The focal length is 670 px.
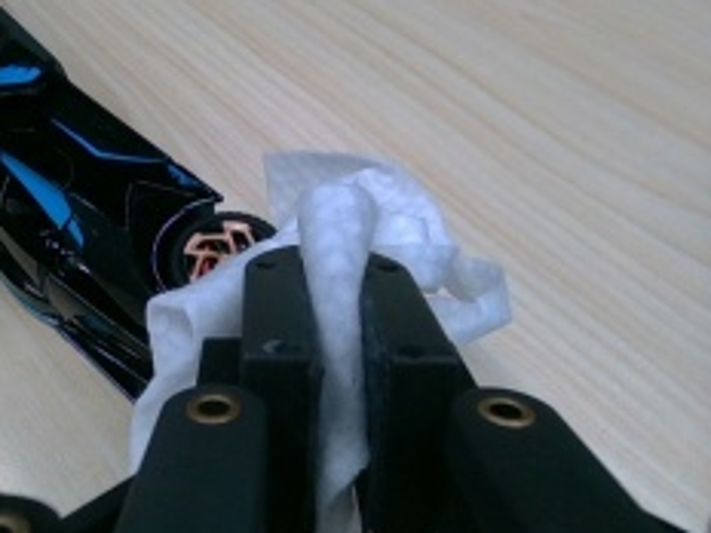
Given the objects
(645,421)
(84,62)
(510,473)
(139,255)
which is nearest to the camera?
(510,473)

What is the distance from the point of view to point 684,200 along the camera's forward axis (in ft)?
0.76

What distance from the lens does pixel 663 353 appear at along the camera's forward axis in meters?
0.20

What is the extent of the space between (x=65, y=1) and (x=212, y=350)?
0.768 feet

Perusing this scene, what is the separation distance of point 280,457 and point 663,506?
0.13m

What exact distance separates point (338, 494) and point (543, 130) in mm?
192

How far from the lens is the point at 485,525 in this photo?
6.2 cm

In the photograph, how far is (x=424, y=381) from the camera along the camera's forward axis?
0.08m

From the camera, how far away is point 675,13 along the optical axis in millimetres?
296

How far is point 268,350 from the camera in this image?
0.250 feet

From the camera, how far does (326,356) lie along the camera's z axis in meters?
0.09

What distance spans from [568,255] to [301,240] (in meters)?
0.12

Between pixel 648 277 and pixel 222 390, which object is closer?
pixel 222 390

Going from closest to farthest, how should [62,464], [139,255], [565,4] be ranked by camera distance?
1. [139,255]
2. [62,464]
3. [565,4]

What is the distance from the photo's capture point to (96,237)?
13.1 centimetres

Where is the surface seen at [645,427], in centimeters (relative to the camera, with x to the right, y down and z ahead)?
(7.2, 4.1, 18.2)

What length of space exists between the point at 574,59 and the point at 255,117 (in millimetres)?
128

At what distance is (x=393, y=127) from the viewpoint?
0.777ft

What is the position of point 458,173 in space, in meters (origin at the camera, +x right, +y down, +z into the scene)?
(0.033, -0.031, 0.227)

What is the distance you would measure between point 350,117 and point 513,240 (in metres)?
0.07

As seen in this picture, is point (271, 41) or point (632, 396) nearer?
point (632, 396)

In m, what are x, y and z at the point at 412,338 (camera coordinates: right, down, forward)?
(0.006, 0.008, 0.081)
